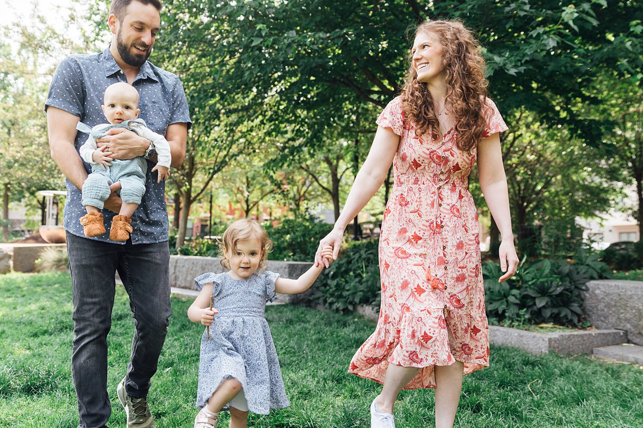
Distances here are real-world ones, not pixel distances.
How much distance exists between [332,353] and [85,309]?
2817mm

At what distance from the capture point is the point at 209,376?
246cm

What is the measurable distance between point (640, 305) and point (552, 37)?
2849 millimetres

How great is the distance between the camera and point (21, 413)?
3170 mm

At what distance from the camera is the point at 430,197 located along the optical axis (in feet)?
8.76

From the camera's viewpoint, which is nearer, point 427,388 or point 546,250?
point 427,388

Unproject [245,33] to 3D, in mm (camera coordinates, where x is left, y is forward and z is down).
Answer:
(988, 6705, -2353)

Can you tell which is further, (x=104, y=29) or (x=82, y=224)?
(x=104, y=29)

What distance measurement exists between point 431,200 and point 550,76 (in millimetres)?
4874

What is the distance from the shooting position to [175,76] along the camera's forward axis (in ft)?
9.62

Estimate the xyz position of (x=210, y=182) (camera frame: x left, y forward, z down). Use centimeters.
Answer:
(461, 2131, -130)

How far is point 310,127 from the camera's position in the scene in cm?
919

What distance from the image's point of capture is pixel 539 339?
500 cm

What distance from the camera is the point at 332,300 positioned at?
285 inches

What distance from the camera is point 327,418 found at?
318 centimetres

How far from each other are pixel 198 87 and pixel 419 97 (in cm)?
544

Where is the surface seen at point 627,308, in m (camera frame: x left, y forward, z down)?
(-3.19, 5.48, 0.98)

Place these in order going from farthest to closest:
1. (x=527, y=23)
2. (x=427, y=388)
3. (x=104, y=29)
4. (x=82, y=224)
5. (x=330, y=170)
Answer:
(x=330, y=170), (x=104, y=29), (x=527, y=23), (x=427, y=388), (x=82, y=224)

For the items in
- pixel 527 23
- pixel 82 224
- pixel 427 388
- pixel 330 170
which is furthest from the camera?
pixel 330 170

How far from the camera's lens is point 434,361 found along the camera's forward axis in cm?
250

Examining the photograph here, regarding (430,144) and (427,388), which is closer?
(430,144)

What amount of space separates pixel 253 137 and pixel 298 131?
394 cm

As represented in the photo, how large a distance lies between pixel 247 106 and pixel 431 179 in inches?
246
